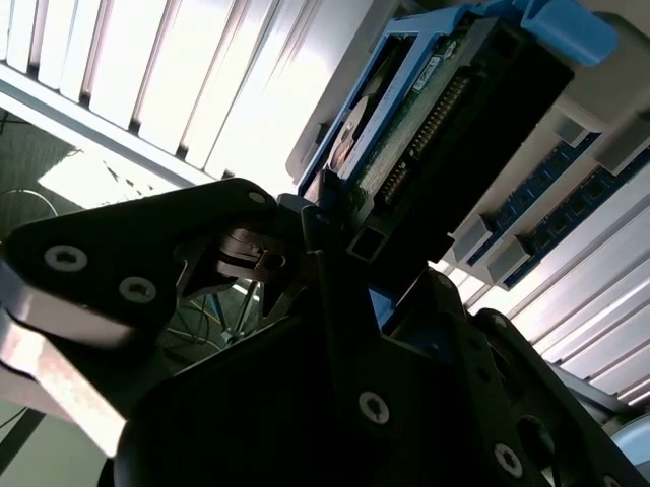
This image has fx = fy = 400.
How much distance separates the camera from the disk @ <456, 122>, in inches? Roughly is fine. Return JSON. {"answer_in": 4}
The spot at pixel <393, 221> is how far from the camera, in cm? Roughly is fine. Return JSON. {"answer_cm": 11}
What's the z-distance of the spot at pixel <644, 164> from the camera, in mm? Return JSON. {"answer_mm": 249}
